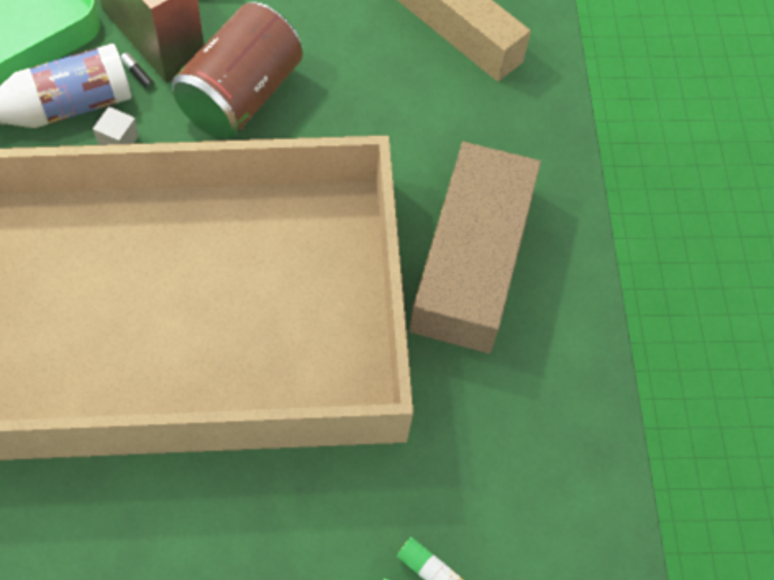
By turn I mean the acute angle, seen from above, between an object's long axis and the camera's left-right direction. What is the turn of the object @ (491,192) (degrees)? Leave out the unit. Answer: 75
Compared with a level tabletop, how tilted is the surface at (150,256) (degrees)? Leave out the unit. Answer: 0
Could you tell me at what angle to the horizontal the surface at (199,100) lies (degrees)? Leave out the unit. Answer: 90
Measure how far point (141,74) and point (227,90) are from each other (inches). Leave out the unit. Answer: 4.8
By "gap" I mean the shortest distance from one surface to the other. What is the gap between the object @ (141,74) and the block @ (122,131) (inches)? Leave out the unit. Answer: 1.8
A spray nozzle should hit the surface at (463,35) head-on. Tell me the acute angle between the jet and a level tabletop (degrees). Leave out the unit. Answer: 0
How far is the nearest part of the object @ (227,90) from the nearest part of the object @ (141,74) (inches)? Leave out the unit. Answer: 1.7
